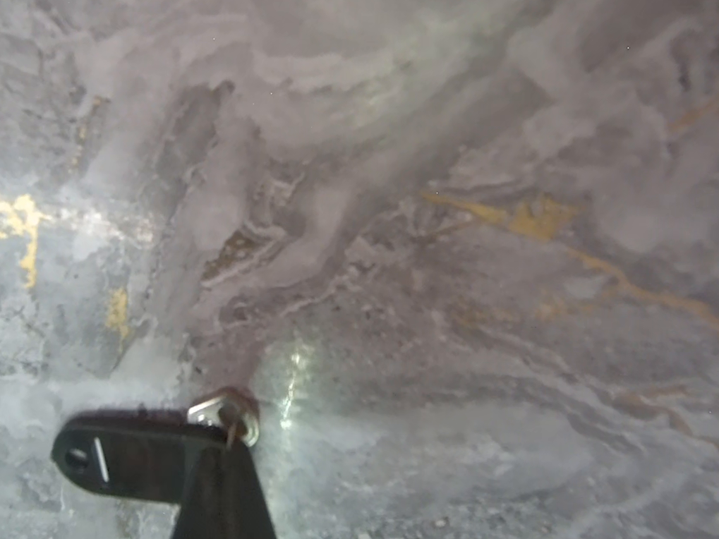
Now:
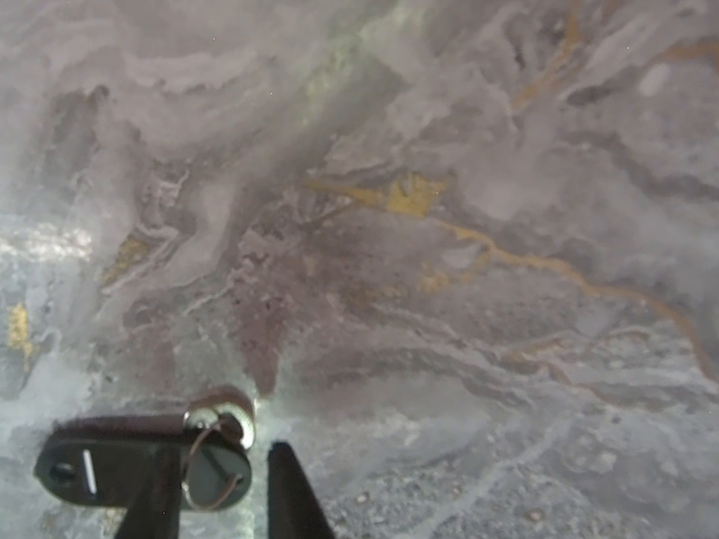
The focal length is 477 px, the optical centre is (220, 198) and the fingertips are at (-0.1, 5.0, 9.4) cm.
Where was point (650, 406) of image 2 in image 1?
out of view
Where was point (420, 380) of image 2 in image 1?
[522, 411]
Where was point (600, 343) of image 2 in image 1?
out of view
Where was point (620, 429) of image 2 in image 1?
out of view
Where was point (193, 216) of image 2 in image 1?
[303, 218]
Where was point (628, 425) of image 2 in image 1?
out of view
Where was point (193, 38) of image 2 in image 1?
[327, 38]
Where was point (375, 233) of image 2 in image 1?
[493, 253]
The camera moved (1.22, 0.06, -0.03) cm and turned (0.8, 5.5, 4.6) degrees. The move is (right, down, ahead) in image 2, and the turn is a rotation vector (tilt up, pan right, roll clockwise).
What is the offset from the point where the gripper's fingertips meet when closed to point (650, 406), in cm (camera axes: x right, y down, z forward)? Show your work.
Same point in image 1: out of view, so can't triangulate
Depth ~ 10.8 cm
Right of the camera ~ 9.7 cm
Down from the camera ~ 4.4 cm
From the fingertips = (right, down, depth) - fingertips = (9.7, 4.4, 10.8) - (-0.1, 5.0, 9.4) = (9.8, -0.6, 1.4) cm
Is that point where the fingertips would close? no
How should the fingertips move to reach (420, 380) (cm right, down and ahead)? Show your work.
Same point in image 1: (522, 411)
Lens distortion: small
Corrected for the turn = (522, 411) rotated by (-0.8, -5.5, -4.6) degrees = (478, 385)
Parallax in x = 478 - 420 = 58 px
Pixels from centre = 478 - 220 = 258 px
Depth = (focal length * move right - pixels from centre * move ahead) / parallax = (477 * 1.22 - 258 * (-0.03)) / 58 = (581.94 - (-7.74)) / 58 = 589.68 / 58 = 10.2 cm
Right of the camera ~ 4.3 cm
Down from the camera ~ 3.7 cm
From the fingertips = (right, down, depth) - fingertips = (4.3, 3.7, 10.2) - (-0.1, 5.0, 9.4) = (4.4, -1.3, 0.8) cm
Is that point where the fingertips would close? maybe
